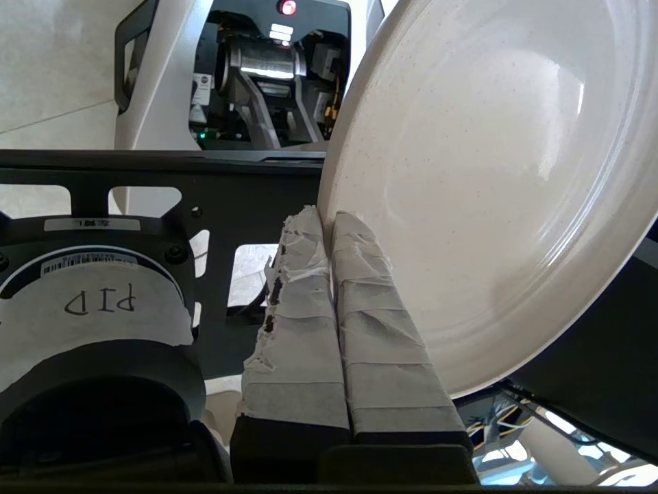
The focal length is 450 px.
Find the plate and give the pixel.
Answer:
(501, 172)

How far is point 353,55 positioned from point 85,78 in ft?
1.968

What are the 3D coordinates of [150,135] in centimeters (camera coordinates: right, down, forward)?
(-34.7, -21.7, 84.3)

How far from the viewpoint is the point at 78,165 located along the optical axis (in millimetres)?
191

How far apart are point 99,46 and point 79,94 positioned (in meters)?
0.117

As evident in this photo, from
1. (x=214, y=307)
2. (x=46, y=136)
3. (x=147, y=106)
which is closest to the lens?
(x=214, y=307)

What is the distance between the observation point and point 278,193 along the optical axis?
0.239 m

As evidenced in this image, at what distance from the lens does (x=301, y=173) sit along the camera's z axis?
0.780ft

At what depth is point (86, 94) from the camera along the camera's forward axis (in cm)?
98.3

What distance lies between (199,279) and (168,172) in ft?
0.215

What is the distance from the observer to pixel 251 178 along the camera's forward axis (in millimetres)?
228

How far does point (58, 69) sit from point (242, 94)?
1.416 ft

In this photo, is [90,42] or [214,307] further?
[90,42]

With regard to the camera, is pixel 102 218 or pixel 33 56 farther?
pixel 33 56

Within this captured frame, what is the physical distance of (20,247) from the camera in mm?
174

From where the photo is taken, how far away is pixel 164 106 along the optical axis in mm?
830

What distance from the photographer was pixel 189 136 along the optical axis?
0.885m

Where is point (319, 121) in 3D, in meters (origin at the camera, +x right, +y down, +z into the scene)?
(-0.023, -0.282, 1.013)
